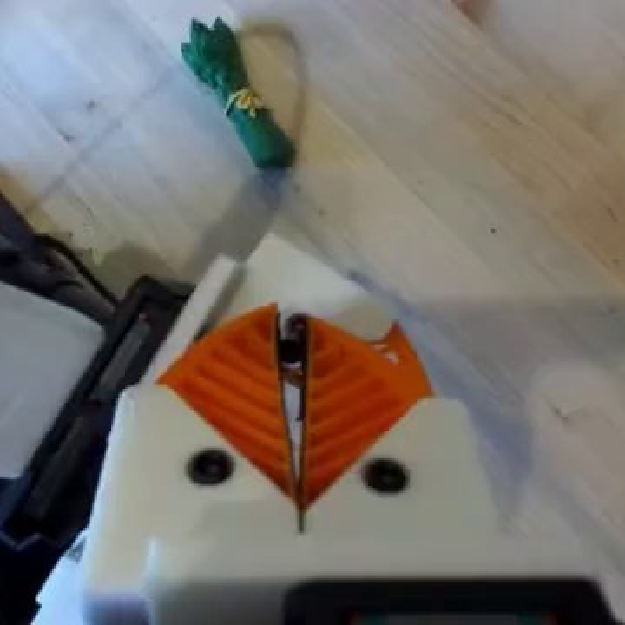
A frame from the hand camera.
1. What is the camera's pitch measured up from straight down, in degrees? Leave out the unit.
10
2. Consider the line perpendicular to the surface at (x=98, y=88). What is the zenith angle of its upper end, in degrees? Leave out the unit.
0
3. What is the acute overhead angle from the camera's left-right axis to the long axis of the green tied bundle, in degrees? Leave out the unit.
62
